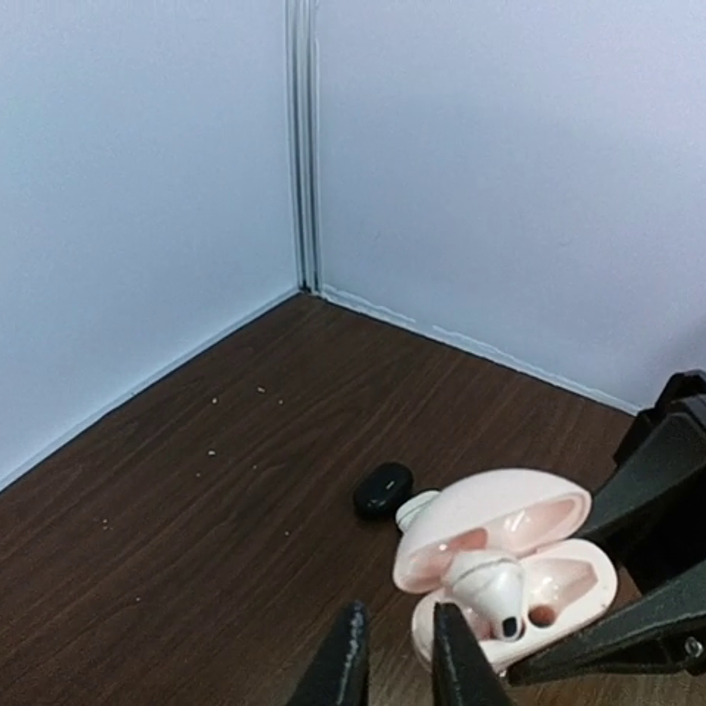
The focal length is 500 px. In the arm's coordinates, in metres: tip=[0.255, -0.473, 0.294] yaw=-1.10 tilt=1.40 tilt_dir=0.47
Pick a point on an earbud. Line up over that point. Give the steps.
Earbud: pixel (483, 580)
Going straight down, the gripper lands at: (401, 636)
Gap right in the picture: about 0.016 m
Gap up in the picture: about 0.007 m
Picture right, in the arm's axes = (cos(yaw), sin(yaw)) = (cos(-1.10), sin(-1.10)) = (0.454, -0.891)
Picture up, in the arm's axes = (-sin(yaw), cos(yaw)) = (0.891, 0.454)
Move = gap right * picture right + gap up * picture up = 0.016 * (0.454, -0.891) + 0.007 * (0.891, 0.454) = (0.014, -0.011) m
Goal = tip + move = (0.255, -0.473) + (0.014, -0.011) = (0.269, -0.484) m
Distance to move = sqrt(0.014^2 + (-0.011)^2) = 0.018 m
Already lined up (within 0.02 m)? 0.018 < 0.02, so yes
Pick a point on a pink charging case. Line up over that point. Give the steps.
Pink charging case: pixel (519, 511)
Going straight down, the gripper lands at: (401, 636)
Gap right in the picture: about 0.025 m
Gap up in the picture: about 0.020 m
Picture right, in the arm's axes = (cos(yaw), sin(yaw)) = (cos(-1.10), sin(-1.10)) = (0.454, -0.891)
Picture up, in the arm's axes = (-sin(yaw), cos(yaw)) = (0.891, 0.454)
Move = gap right * picture right + gap up * picture up = 0.025 * (0.454, -0.891) + 0.020 * (0.891, 0.454) = (0.029, -0.013) m
Goal = tip + move = (0.255, -0.473) + (0.029, -0.013) = (0.284, -0.486) m
Distance to move = sqrt(0.029^2 + (-0.013)^2) = 0.032 m
Already lined up (within 0.02 m)? 0.032 >= 0.02, so no
